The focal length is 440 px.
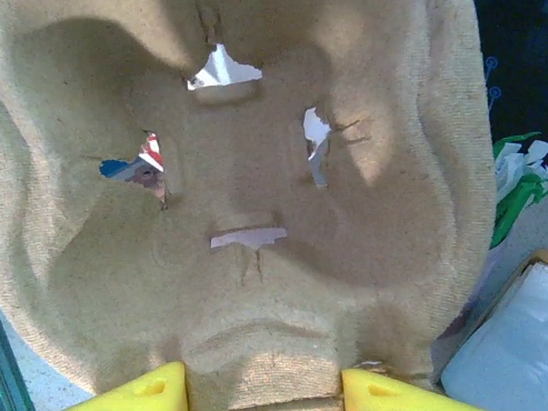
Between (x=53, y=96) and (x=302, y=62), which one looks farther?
(x=302, y=62)

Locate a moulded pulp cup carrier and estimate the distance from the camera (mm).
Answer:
(239, 180), 123 mm

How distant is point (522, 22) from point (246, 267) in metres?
0.61

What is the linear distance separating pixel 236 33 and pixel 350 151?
40mm

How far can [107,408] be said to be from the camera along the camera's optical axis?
0.07 meters

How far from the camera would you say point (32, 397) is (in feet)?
1.60

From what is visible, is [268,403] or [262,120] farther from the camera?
[262,120]

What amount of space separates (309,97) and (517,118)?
2.052ft

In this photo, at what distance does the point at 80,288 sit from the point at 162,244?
0.98 inches

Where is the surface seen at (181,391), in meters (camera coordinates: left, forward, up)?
(0.017, 0.077, -0.034)

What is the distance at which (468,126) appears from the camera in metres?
0.09

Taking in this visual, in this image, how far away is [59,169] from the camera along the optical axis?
0.09 metres

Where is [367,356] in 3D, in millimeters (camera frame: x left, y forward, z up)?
(-21, 95, -34)

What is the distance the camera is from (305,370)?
85mm

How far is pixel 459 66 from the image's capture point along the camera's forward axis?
0.09 metres

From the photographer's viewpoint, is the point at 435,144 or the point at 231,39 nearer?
the point at 435,144

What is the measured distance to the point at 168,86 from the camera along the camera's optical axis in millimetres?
116

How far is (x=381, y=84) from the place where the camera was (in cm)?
9.5
